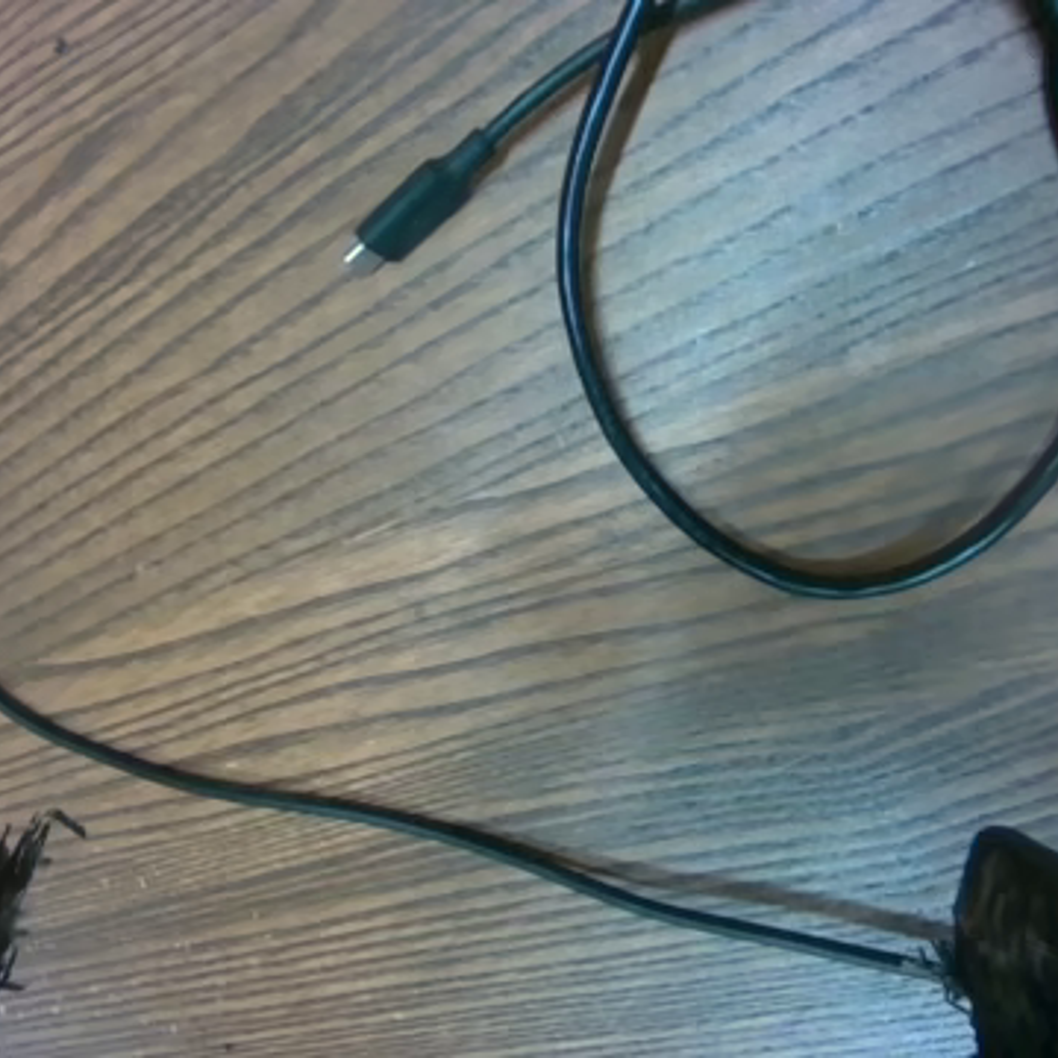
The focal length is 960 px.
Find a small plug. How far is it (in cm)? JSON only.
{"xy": [427, 201], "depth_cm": 20.3}
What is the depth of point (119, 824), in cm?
26.1
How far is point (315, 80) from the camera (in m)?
0.218
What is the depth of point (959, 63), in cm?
17.9
